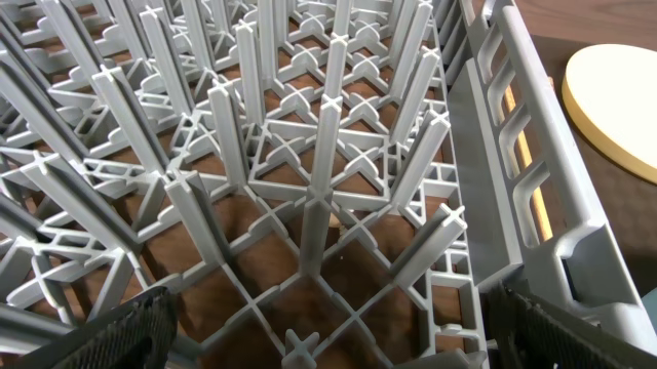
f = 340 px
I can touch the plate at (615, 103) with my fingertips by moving 258 mm to the right, 8 mm up and 234 mm forward.
